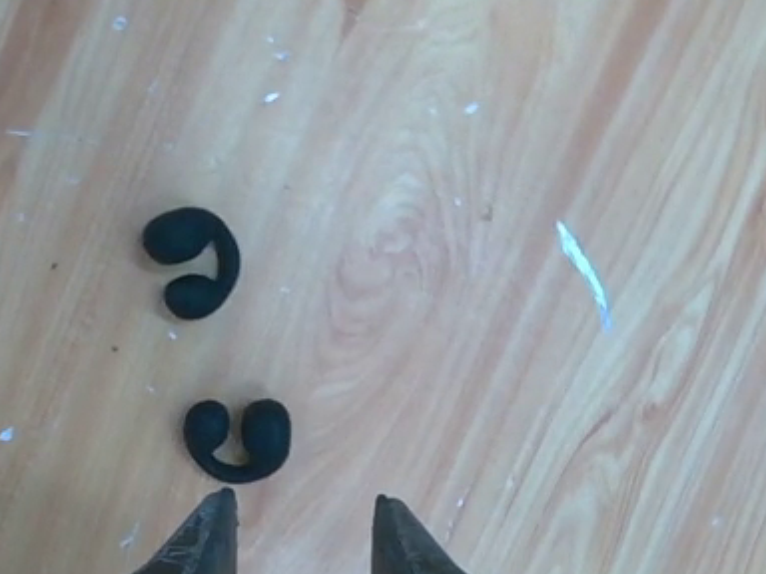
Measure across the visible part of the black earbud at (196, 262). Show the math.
Actual span ≈ 2.6 cm
Opposite edges: (176, 210), (215, 309)
Span in pixels = √((215 − 176)² + (309 − 210)²) = 106 px
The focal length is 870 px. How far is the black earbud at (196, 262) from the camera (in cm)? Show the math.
Distance from the camera = focal length × actual span ÷ span in pixels = 870 × 2.6 ÷ 106 = 21.3 cm
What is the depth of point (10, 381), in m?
0.211
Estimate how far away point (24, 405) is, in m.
0.212
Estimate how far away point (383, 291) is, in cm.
23.1
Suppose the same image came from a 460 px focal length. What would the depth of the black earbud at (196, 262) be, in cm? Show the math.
Distance from the camera = focal length × actual span ÷ span in pixels = 460 × 2.6 ÷ 106 = 11.3 cm
